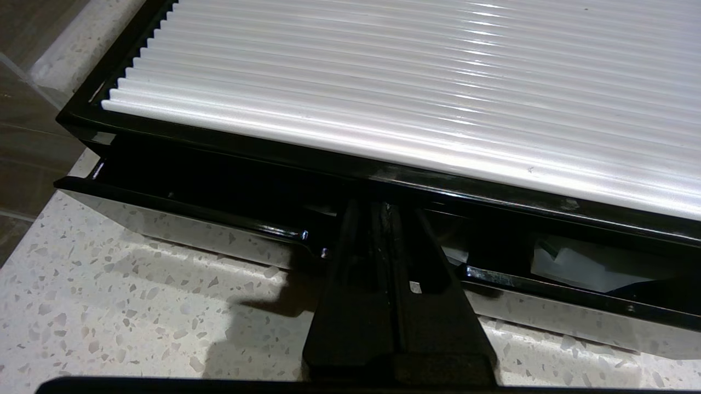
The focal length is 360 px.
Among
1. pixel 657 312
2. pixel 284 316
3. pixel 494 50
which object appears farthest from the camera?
pixel 284 316

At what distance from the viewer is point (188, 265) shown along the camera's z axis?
0.16 m

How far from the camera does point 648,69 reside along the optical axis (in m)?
0.11

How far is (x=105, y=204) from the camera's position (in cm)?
11.8

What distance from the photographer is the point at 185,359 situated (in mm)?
140

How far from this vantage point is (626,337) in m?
0.11

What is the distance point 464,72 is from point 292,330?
4.55 inches

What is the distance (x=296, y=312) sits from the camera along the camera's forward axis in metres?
0.15

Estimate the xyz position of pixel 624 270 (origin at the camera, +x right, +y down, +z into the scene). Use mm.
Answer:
(80, 21, 104)

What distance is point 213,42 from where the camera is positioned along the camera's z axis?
0.405 ft

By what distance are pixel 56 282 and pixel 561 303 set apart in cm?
19.6

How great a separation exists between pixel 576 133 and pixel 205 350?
0.15 metres

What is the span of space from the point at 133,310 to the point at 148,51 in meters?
0.10

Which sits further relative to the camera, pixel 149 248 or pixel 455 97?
pixel 149 248

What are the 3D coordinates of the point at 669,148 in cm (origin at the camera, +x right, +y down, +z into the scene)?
(9.1, -1.5, 10.0)

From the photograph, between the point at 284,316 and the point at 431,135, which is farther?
the point at 284,316

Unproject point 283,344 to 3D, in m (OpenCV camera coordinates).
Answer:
(-0.027, 0.058, 0.142)

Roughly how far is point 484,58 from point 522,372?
0.382ft

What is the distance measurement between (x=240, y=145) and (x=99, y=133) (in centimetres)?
4.7

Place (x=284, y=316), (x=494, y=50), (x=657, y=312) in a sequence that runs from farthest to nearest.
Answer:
(x=284, y=316) > (x=494, y=50) > (x=657, y=312)

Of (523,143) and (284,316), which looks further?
(284,316)

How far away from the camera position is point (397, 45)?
12.1 centimetres

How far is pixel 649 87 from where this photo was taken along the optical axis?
11.1cm
